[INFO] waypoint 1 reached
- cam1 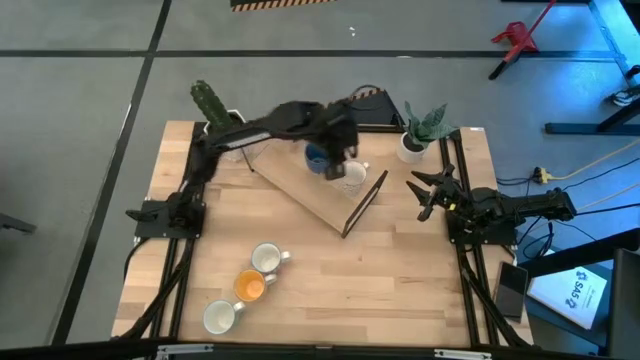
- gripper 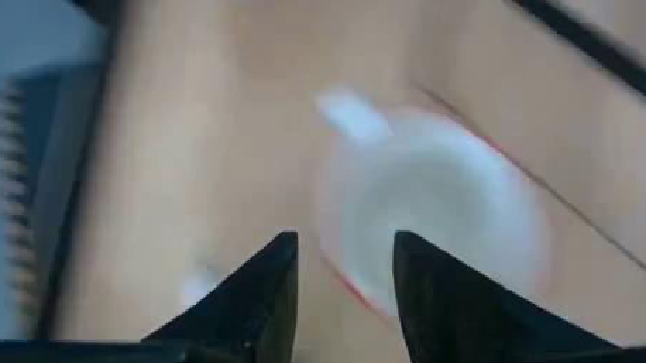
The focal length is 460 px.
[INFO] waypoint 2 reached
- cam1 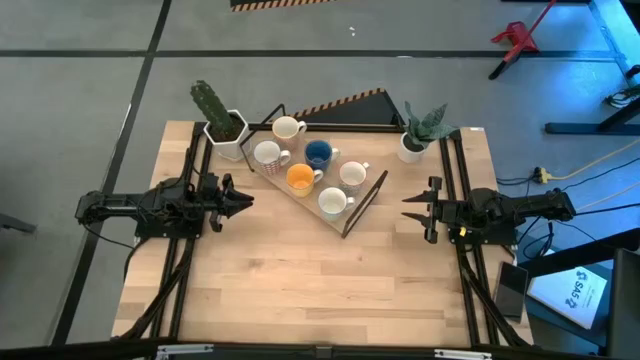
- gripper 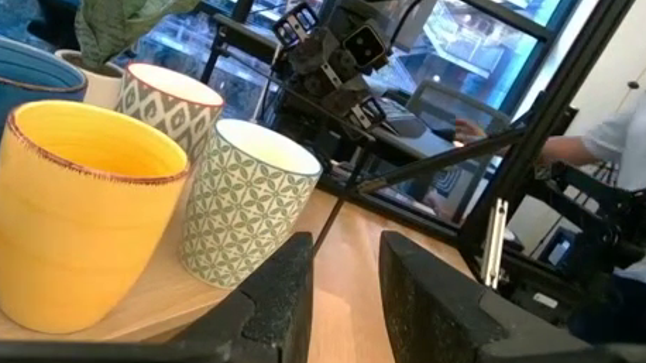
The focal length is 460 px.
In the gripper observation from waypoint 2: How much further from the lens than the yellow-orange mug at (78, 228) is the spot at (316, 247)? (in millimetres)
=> Compared with the yellow-orange mug at (78, 228), the spot at (316, 247) is farther from the lens by 357 mm.
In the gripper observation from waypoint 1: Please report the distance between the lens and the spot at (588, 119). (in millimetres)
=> The estimated depth of the spot at (588, 119) from the camera is 349 mm.
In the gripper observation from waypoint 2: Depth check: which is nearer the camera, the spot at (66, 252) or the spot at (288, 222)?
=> Looking at the spot at (66, 252) and the spot at (288, 222), the camera sits closer to the spot at (66, 252).
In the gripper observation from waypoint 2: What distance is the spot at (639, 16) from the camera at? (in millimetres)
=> The depth at the spot at (639, 16) is 2305 mm.
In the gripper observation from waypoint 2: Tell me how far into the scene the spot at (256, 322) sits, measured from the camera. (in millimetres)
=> The estimated depth of the spot at (256, 322) from the camera is 63 mm.
